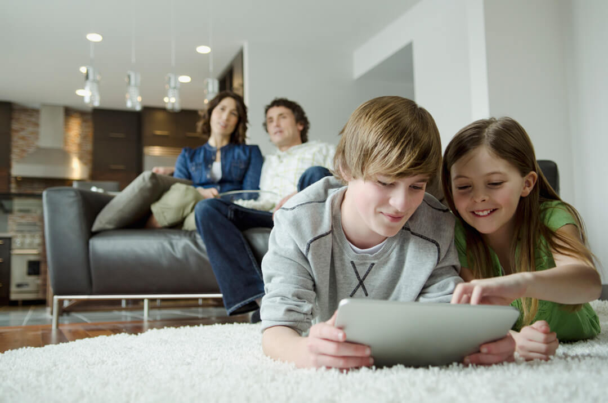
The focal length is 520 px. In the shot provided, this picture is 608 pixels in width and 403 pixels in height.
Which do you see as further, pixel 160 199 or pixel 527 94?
pixel 527 94

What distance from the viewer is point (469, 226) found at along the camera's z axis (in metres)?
1.25

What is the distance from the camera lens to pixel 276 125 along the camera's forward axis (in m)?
2.93

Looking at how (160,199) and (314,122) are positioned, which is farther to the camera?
(314,122)

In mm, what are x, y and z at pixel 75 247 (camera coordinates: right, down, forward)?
(-1050, 214, 2379)

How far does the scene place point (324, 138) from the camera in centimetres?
600

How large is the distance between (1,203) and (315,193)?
666 cm

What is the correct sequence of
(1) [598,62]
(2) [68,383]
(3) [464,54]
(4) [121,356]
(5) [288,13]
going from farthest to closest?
(5) [288,13], (3) [464,54], (1) [598,62], (4) [121,356], (2) [68,383]

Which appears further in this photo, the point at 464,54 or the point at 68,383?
the point at 464,54

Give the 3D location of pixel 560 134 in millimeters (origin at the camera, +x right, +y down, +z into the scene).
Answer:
(1867, -486, 3766)

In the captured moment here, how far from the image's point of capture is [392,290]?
113cm

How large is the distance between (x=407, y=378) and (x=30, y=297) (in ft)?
20.4

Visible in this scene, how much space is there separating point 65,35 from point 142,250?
3951 millimetres

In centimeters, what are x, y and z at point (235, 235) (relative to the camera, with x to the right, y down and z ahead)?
(-29, 14, 217)

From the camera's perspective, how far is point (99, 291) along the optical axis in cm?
239

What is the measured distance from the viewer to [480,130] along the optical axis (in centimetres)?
119

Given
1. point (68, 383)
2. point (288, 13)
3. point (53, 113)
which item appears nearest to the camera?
point (68, 383)

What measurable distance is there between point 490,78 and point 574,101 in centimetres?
69

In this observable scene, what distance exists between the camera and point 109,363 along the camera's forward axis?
111 cm

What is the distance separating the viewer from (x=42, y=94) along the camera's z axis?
7324 mm

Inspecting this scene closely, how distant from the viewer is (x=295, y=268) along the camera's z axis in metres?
1.04

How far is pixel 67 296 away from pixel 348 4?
12.4ft

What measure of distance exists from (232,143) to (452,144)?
2189mm
